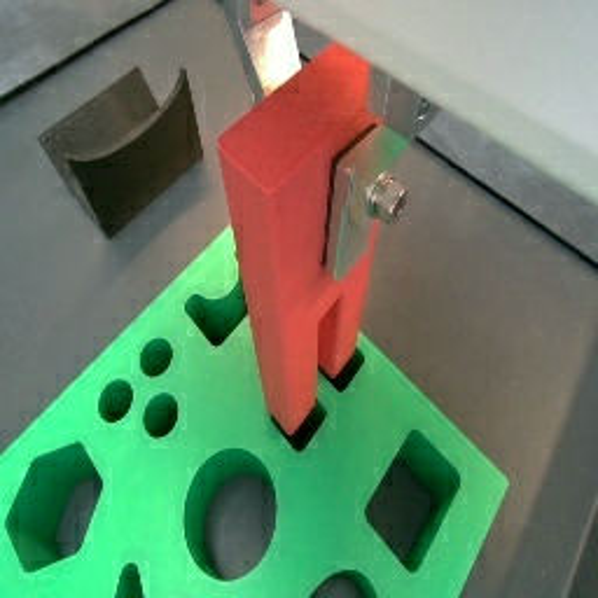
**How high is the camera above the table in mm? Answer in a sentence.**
The camera is 268mm above the table.

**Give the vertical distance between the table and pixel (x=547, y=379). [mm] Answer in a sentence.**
Pixel (x=547, y=379) is 0mm above the table.

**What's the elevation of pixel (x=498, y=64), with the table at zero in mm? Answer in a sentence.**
Relative to the table, the height of pixel (x=498, y=64) is 231mm.

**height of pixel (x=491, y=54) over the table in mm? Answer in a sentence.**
Relative to the table, the height of pixel (x=491, y=54) is 232mm.

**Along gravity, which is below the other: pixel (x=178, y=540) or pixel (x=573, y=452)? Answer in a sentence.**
Of pixel (x=178, y=540) and pixel (x=573, y=452), pixel (x=573, y=452) is lower.

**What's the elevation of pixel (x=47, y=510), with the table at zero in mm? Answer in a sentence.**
Pixel (x=47, y=510) is 22mm above the table.

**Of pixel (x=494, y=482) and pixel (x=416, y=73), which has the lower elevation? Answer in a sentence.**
The one that's lower is pixel (x=494, y=482).

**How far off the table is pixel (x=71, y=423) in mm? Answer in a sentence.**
Pixel (x=71, y=423) is 51mm above the table.

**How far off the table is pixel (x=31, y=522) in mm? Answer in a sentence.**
Pixel (x=31, y=522) is 32mm above the table.

